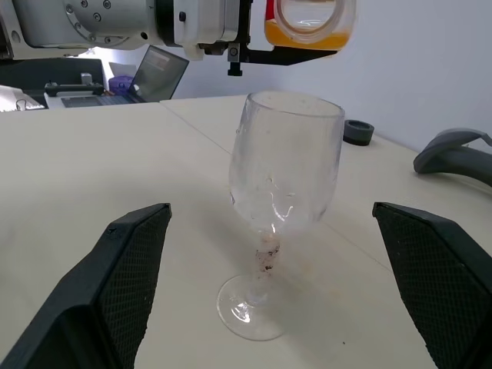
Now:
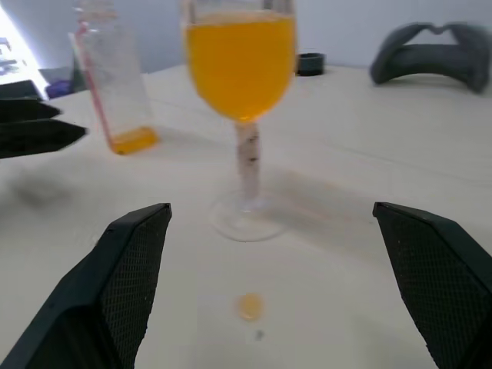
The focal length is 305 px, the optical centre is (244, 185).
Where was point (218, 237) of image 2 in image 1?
[217, 324]
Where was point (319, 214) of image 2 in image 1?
[316, 328]
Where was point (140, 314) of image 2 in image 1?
on the gripper
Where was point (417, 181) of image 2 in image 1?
hidden
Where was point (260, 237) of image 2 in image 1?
[254, 337]
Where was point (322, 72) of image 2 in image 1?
[368, 143]
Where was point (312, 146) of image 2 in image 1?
[333, 239]
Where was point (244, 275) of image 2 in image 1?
out of view
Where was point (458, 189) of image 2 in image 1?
hidden
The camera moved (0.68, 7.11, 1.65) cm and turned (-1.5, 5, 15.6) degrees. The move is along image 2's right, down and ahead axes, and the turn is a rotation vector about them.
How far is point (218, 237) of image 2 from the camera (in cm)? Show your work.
Match in image 1: (217, 324)
Lens distortion: small
With the camera's turn undone = (217, 324) rotated by (1.5, -5, -15.6) degrees = (228, 321)
Shift in y = 321 - 237 = 84 px
Pixels from centre = 321 - 185 = 136 px
Depth = (focal length * move down - pixels from centre * move ahead) / shift = (305 * 7.11 - 136 * 1.65) / 84 = (2168.55 - 224.4) / 84 = 1944.15 / 84 = 23.1 cm
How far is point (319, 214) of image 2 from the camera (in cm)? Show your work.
Match in image 1: (316, 328)
Lens distortion: small
With the camera's turn undone = (316, 328) rotated by (1.5, -5, -15.6) degrees = (321, 295)
Shift in y = 295 - 214 = 81 px
Pixels from centre = 295 - 185 = 110 px
Depth = (focal length * move down - pixels from centre * move ahead) / shift = (305 * 7.11 - 110 * 1.65) / 81 = (2168.55 - 181.5) / 81 = 1987.05 / 81 = 24.5 cm
